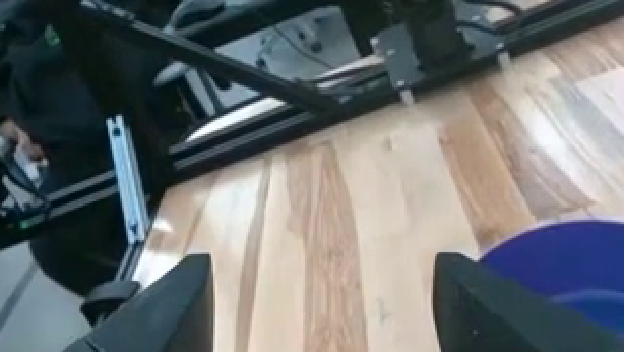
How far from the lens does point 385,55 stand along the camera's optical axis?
0.77 m

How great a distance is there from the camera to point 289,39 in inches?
48.28

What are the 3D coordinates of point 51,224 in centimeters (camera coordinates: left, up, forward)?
(32.7, -6.1, 80.7)

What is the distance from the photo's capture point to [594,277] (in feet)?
1.26

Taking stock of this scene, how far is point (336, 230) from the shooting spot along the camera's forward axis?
0.56 meters

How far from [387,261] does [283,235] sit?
0.396 ft

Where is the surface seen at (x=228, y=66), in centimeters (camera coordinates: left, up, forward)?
(9.2, 12.0, 71.6)

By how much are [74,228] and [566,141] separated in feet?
1.91

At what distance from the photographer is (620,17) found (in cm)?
69.2

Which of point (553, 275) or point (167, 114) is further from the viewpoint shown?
point (167, 114)

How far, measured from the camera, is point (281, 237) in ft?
1.92

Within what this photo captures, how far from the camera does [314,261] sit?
0.54 metres

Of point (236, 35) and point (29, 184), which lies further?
point (236, 35)

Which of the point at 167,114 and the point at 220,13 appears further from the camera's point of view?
the point at 220,13

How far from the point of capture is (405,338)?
1.391 feet

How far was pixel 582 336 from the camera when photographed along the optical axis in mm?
78

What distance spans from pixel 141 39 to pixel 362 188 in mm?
291

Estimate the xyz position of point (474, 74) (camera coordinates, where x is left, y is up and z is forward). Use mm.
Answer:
(-170, 107, 710)

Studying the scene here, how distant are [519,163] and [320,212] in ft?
0.56

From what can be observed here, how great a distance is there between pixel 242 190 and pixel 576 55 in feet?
1.17

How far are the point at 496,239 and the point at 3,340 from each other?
7.651 feet

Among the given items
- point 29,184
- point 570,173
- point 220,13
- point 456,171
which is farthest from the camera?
point 220,13

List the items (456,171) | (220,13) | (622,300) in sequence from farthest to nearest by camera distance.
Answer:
1. (220,13)
2. (456,171)
3. (622,300)
